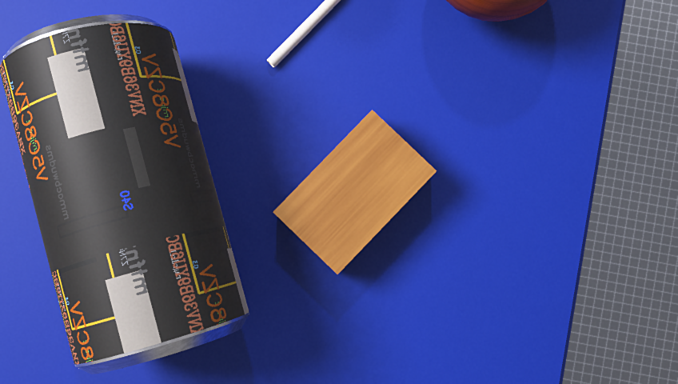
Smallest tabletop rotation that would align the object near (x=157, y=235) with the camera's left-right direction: 74°
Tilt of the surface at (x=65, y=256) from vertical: 54°
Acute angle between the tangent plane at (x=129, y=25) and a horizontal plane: 44°
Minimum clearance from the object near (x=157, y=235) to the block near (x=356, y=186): 2cm
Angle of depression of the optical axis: 86°
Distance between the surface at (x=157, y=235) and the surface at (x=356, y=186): 8cm
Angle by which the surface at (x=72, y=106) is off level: 5°
